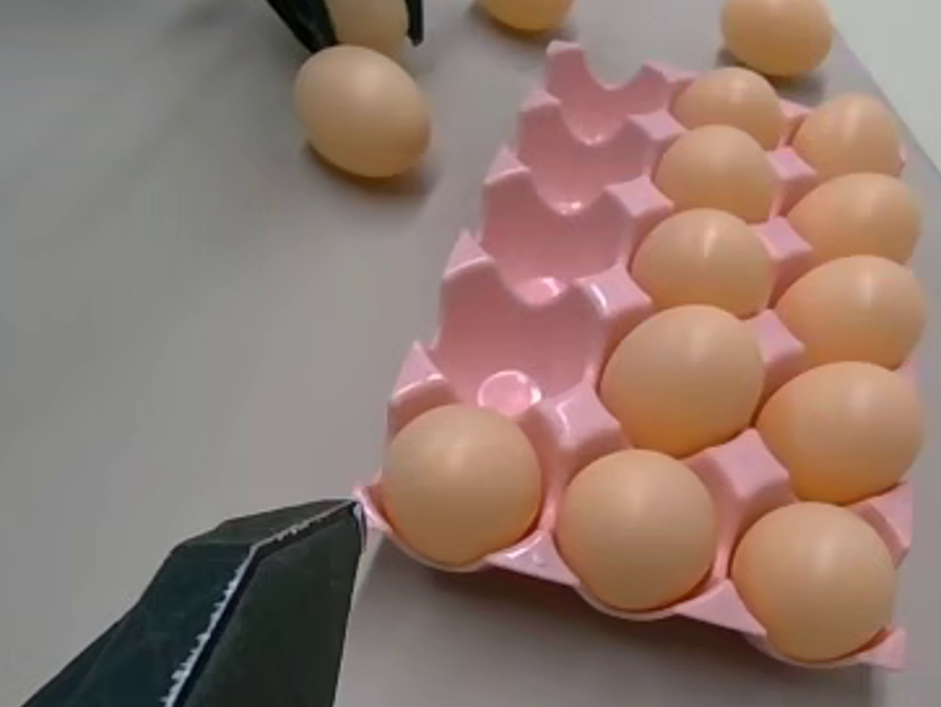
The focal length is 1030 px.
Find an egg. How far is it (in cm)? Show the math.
Position in the image: (635, 531)
Opposite edges: (591, 466), (686, 593)
Apparent size = √((686 − 591)² + (593 − 466)²) = 159 px
Real size ≈ 3.6 cm
Depth = focal length × real size / apparent size = 1030 × 3.6 / 159 = 23.3 cm
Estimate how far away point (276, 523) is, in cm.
8.1
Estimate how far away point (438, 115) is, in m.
0.37
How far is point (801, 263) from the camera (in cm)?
32.0
